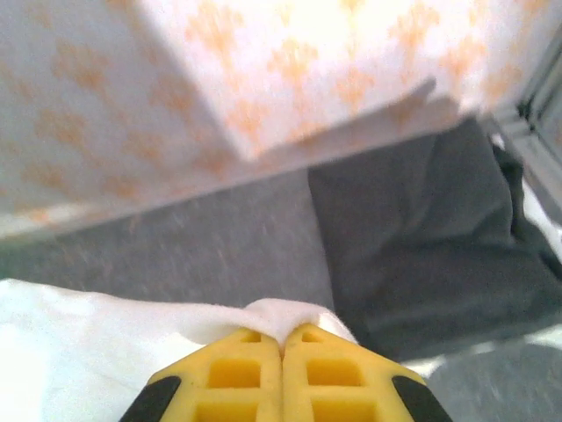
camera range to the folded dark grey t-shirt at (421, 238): 381 mm.
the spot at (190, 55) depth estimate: 363 mm.
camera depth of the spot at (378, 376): 63 mm.
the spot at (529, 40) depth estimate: 449 mm.
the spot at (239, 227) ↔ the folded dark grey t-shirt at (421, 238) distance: 238 mm.
